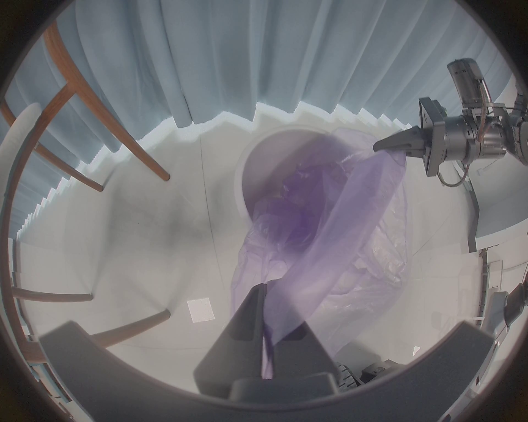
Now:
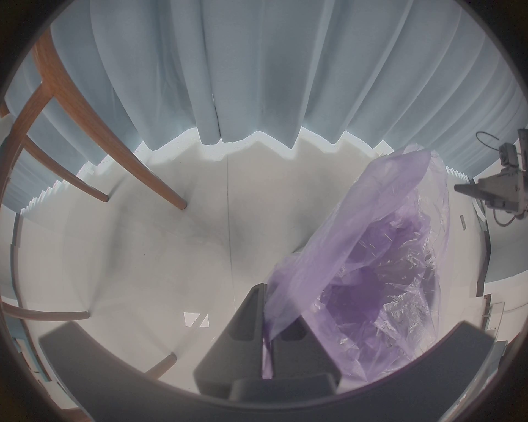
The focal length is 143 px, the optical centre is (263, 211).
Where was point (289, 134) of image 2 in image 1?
[247, 111]
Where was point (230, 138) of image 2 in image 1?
[200, 120]
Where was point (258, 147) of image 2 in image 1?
[226, 125]
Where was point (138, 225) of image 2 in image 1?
[131, 202]
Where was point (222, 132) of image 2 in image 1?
[192, 116]
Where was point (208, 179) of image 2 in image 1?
[185, 156]
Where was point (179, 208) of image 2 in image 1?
[163, 180]
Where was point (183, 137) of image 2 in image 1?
[161, 126]
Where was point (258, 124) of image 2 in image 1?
[222, 105]
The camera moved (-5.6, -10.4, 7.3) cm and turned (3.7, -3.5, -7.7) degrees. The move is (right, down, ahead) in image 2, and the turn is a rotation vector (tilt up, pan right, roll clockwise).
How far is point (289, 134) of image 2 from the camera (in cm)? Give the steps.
Match in image 1: (247, 111)
Lens distortion: too large to triangulate
Depth by eye ≈ 39.4 cm
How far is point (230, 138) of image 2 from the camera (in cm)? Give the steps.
Match in image 1: (200, 120)
Lens distortion: too large to triangulate
Depth by eye ≈ 40.7 cm
